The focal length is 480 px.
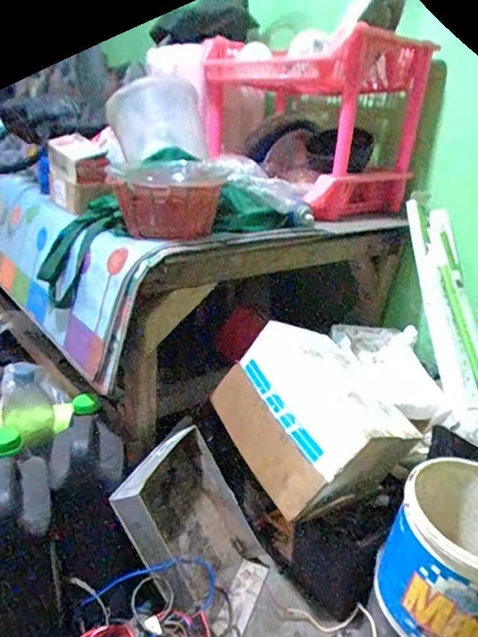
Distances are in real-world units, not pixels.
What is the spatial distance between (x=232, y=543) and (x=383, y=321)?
624 mm

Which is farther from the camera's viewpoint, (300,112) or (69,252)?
(300,112)

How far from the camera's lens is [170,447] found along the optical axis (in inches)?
32.08

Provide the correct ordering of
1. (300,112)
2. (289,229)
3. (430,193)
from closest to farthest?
(289,229) → (430,193) → (300,112)

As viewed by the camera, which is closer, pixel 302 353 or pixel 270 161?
pixel 302 353

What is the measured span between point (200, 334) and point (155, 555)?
0.380m

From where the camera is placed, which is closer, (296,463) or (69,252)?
(296,463)

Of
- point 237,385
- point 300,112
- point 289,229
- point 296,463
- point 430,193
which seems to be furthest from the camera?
point 300,112

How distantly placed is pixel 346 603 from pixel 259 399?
1.302 feet

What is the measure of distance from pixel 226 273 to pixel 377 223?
42.2 centimetres

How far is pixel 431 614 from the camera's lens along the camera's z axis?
59.0 cm

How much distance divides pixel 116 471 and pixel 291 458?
278mm

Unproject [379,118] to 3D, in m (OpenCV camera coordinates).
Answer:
(0.337, -0.478, 1.137)

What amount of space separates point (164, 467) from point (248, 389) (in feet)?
0.638

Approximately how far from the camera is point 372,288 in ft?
3.684

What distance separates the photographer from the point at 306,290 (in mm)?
1028

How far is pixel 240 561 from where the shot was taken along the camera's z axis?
905mm

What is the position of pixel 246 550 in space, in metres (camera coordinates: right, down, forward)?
(0.015, 0.449, 0.919)

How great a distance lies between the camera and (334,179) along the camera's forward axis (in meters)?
0.923

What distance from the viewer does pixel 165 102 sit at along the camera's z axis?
3.556ft

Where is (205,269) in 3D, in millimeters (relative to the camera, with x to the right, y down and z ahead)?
(-55, -82, 791)

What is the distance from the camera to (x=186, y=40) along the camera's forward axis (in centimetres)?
110.0

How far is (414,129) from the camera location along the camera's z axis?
1.030 metres
